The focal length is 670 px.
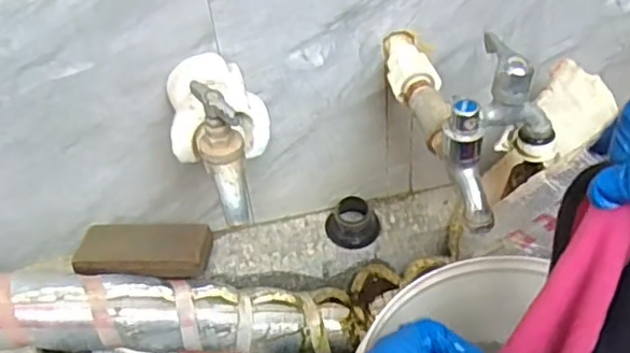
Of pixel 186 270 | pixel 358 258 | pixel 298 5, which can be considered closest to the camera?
pixel 298 5

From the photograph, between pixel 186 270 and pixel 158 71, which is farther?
pixel 186 270

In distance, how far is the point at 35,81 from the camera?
0.552 meters

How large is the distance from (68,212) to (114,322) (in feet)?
0.398

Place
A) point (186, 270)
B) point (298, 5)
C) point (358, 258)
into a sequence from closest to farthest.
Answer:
point (298, 5)
point (186, 270)
point (358, 258)

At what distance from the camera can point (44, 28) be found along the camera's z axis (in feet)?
1.719

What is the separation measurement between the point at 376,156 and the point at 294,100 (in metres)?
0.118

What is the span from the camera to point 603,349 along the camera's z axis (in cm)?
42.8

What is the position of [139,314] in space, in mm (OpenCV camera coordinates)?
(-159, 126, 615)

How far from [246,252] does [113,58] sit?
0.241m

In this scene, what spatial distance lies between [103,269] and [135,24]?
23.7cm

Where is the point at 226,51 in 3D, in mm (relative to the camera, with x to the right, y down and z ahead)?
(-74, -106, 567)

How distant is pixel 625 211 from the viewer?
33.7 centimetres

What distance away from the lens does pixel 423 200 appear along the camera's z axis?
721 millimetres

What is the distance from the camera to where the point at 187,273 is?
24.74 inches

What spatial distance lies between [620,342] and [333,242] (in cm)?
32.2

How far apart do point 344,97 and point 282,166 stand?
0.096m

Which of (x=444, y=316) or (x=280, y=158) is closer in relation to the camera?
(x=444, y=316)

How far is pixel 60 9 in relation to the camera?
0.517 m

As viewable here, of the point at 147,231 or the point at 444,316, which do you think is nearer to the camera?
the point at 444,316

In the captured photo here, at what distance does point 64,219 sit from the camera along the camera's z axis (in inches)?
25.96

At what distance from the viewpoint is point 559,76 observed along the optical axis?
587mm

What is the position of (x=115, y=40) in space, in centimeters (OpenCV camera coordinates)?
(-15.9, -10.9, 54.2)
